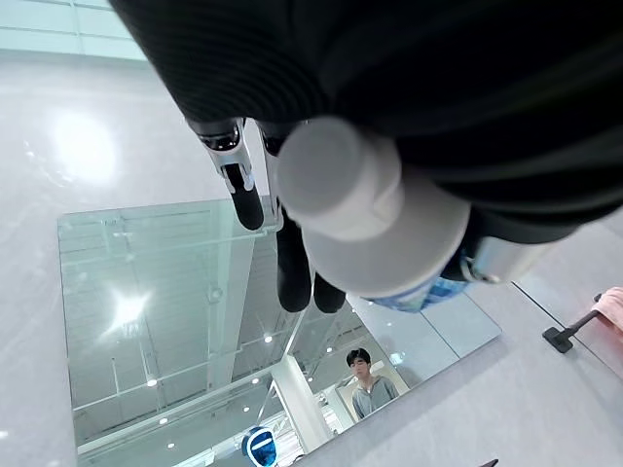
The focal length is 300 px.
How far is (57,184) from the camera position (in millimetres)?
606

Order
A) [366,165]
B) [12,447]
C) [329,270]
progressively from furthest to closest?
[12,447]
[329,270]
[366,165]

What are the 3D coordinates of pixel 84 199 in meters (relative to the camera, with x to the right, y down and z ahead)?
(-0.472, -0.107, 0.607)

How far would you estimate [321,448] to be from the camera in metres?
0.46

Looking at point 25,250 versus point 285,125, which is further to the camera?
point 25,250

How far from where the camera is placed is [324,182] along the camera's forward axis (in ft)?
0.21

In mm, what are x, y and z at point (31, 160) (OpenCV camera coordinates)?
(-591, -192, 617)

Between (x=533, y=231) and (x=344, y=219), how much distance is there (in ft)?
0.12

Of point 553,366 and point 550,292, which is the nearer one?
point 553,366

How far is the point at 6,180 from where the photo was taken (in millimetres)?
574

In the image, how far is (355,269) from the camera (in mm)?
81

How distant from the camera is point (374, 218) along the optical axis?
0.217 feet

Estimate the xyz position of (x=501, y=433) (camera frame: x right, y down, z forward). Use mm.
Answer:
(317, 314, 530)

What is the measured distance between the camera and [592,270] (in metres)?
0.94

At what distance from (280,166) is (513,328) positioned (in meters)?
0.82

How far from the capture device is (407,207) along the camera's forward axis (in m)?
0.07

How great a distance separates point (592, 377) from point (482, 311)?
0.25 metres

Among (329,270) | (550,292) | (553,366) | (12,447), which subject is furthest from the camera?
(550,292)

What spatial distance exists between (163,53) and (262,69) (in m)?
0.02

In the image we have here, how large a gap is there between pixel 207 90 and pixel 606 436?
844mm

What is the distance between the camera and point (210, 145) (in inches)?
4.75

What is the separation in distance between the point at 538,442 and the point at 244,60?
0.72 meters

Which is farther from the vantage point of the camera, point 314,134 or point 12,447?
point 12,447
